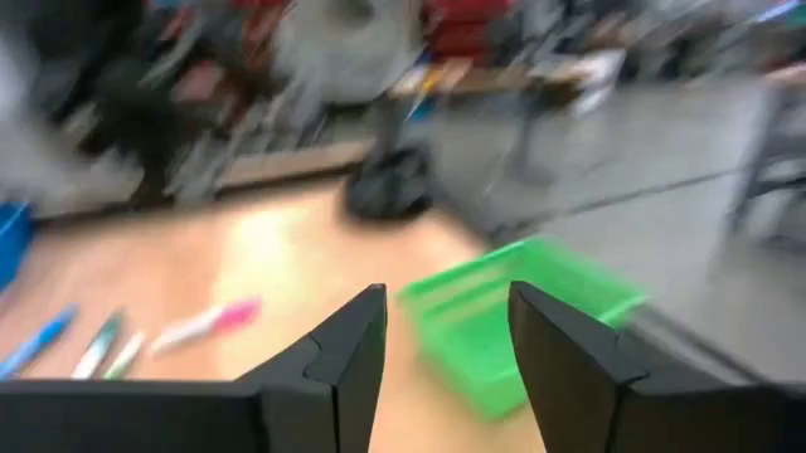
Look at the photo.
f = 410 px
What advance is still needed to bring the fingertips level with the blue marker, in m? 0.182
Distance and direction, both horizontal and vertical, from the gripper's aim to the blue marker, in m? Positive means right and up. [-0.327, -0.161]
